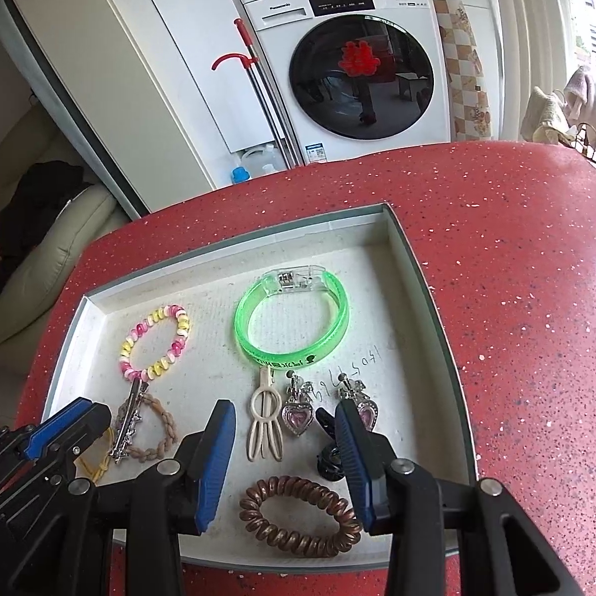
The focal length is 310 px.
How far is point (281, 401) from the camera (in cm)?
17.2
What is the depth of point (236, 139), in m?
1.02
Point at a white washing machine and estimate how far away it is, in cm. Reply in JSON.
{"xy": [356, 71], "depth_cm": 72.8}
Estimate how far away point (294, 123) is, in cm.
92.1
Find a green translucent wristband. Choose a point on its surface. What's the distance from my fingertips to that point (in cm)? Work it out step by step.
Where the fingertips would meet: pixel (285, 416), depth ≈ 12.9 cm
Green translucent wristband: pixel (309, 277), depth ≈ 20.7 cm
Forward = object depth - fingertip depth = 20.7 - 12.9 = 7.8 cm
Right of the fingertips ≈ 1.7 cm
Down from the fingertips ≈ -7.3 cm
Straight-line distance = √(forward² + right² + down²) = √(7.8² + 1.7² + (-7.3)²) = 10.8 cm
